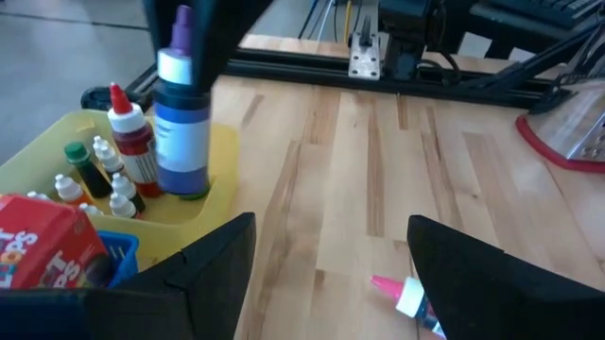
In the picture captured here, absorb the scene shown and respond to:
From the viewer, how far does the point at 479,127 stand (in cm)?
44.3

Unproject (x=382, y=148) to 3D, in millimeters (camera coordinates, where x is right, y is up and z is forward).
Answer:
(101, 32, 402)

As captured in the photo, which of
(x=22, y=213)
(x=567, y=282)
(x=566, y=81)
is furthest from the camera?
(x=566, y=81)

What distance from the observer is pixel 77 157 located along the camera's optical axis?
0.282 m

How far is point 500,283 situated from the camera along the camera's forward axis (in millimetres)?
63

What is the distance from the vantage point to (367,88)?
50.1 centimetres

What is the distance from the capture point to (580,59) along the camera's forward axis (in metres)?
0.373

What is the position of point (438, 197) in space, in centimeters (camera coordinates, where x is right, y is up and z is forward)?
(14.9, -2.8, 34.3)

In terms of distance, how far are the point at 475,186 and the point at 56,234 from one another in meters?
0.384

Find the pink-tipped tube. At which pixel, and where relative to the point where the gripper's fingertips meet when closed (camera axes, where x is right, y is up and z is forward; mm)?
(410, 301), offset (70, -78, 121)

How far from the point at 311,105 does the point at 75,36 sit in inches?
118.69

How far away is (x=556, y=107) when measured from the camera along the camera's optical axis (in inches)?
15.87

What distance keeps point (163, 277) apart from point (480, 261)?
0.070 meters

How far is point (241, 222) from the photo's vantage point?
0.320 feet

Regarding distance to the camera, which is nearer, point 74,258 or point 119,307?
point 119,307

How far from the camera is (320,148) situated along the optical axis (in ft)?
1.307

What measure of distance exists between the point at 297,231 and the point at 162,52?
0.198 metres

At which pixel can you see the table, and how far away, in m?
(379, 170), 0.372 m

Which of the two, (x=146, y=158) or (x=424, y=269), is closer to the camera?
(x=424, y=269)
